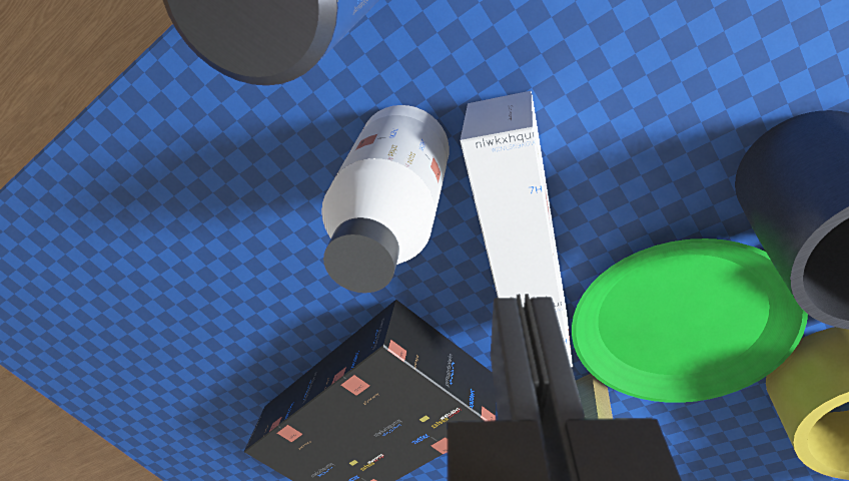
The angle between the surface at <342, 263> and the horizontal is 0°.
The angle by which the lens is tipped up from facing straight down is 35°.
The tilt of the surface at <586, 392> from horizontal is 90°.
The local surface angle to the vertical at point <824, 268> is 1°.
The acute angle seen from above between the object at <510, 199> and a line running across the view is 75°.
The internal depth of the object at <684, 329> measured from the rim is 0.009 metres.
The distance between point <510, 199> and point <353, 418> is 0.211 metres.
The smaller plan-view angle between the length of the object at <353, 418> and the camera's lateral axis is 48°.
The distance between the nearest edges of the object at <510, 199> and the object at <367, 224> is 0.016 metres.
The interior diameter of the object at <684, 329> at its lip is 0.133 metres.
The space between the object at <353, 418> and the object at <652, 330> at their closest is 0.065 metres.
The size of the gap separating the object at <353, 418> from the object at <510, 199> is 0.050 metres.
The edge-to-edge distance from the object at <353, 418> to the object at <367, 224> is 0.089 metres.
